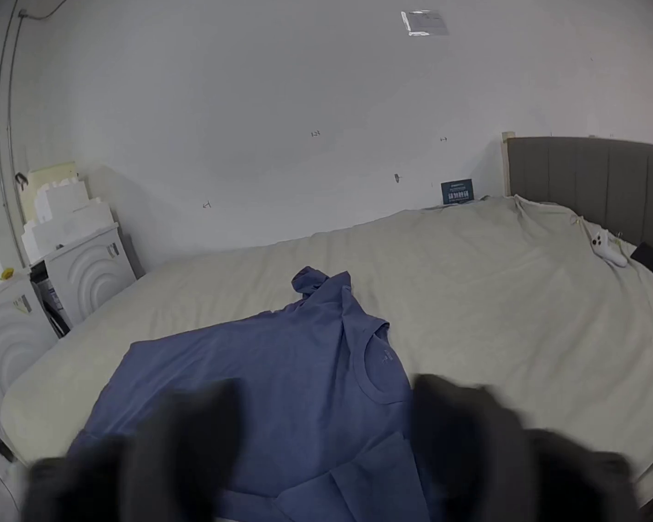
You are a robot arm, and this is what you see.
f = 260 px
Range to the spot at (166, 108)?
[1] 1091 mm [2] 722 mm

1

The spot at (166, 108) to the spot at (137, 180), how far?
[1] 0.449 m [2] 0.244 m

1

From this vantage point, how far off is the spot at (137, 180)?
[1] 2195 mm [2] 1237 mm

2

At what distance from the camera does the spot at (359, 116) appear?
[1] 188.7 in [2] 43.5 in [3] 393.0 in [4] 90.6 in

2

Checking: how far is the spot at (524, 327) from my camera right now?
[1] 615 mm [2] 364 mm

2

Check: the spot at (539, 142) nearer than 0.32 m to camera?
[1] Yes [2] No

2

